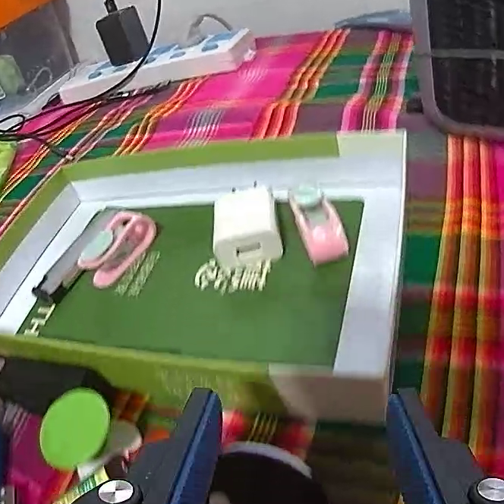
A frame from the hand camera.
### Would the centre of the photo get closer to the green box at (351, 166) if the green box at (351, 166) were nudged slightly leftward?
yes

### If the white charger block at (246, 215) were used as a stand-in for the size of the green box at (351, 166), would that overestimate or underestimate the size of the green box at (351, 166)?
underestimate

